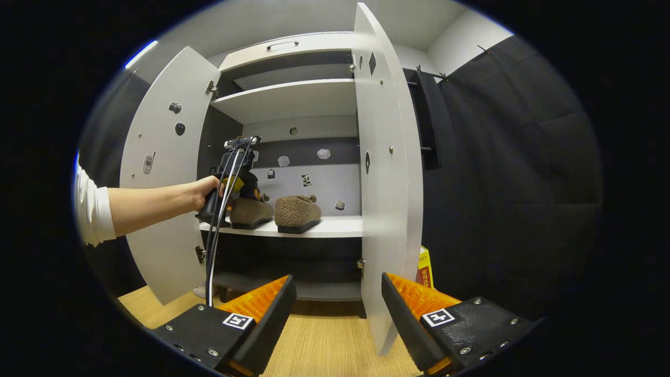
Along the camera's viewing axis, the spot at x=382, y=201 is 217 millimeters out.
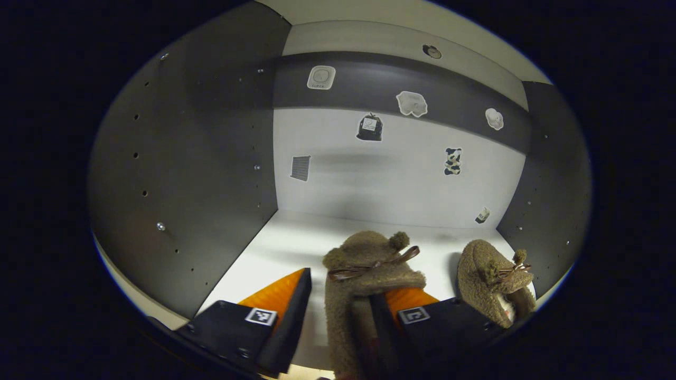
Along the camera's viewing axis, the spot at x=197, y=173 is 109 millimeters out.
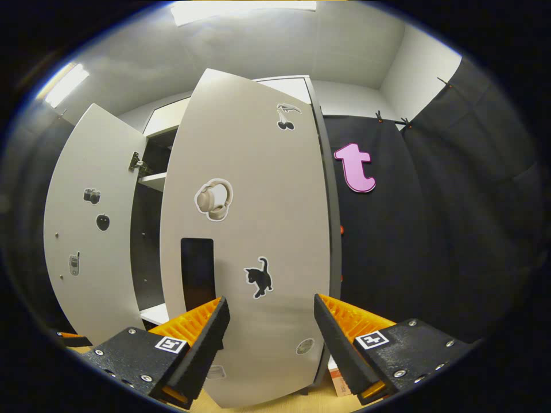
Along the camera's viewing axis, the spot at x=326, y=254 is 285 millimeters out.
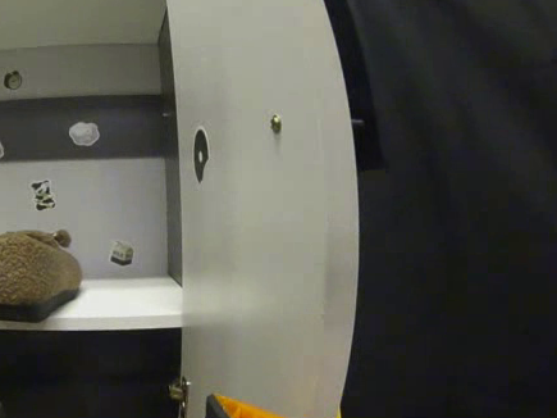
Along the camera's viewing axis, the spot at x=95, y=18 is 530 millimeters out.
